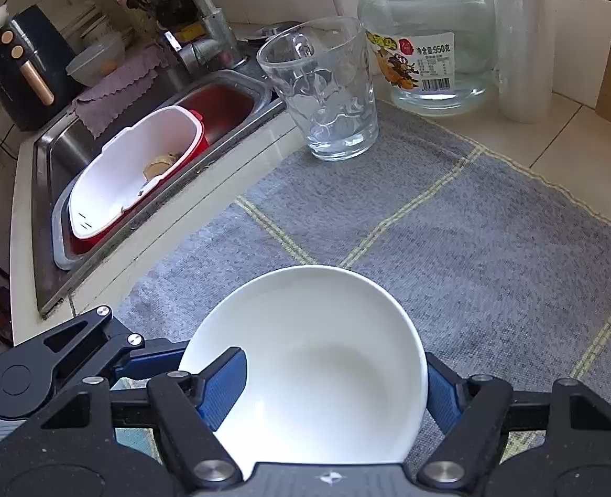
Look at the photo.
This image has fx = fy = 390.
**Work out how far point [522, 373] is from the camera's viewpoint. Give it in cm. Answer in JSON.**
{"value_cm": 16.3}

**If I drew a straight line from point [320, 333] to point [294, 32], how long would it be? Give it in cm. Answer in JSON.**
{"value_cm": 24.3}

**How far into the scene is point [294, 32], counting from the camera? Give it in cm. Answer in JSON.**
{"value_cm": 28.0}

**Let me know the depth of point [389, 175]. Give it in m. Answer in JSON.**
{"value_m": 0.273}

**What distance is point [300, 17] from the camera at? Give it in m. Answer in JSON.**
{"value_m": 0.513}

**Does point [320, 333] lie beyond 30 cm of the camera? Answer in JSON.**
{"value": false}

